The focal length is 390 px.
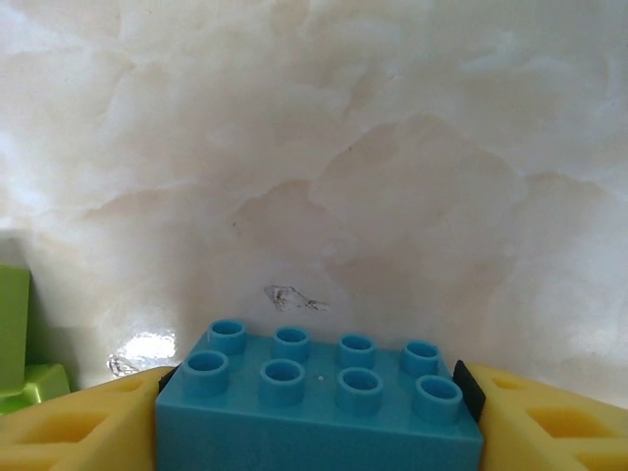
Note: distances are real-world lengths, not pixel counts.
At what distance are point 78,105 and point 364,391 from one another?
0.304 ft

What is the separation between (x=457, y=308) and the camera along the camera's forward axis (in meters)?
0.099

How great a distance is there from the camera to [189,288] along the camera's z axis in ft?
0.334

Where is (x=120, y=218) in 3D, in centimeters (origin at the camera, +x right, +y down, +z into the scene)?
(-5.0, -0.5, 9.8)

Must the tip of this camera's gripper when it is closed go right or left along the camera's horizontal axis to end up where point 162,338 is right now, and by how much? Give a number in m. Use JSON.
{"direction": "left", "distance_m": 0.042}

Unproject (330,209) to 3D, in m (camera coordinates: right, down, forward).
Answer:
(0.004, -0.007, 0.095)

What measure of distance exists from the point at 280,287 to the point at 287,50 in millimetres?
57

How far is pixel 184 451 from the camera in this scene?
7.3cm

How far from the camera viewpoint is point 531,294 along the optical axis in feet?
0.318

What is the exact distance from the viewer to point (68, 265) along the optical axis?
0.335 feet

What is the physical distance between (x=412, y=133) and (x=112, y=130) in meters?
0.072

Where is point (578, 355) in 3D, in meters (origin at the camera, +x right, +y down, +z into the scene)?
(0.069, 0.030, 0.100)

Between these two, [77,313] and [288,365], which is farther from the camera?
[77,313]

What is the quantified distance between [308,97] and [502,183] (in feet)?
0.164

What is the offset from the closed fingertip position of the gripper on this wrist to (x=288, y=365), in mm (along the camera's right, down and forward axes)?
(-6, -9, -12)

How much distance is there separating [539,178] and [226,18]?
0.266 ft

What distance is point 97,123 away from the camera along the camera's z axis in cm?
9.3

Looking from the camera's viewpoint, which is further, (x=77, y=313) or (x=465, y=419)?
(x=77, y=313)

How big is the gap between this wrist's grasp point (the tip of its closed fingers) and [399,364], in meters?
0.021

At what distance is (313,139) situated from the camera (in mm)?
91

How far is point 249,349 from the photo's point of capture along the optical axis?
9.3 cm

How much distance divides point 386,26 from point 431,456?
0.290 ft

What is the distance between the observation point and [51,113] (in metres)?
0.093
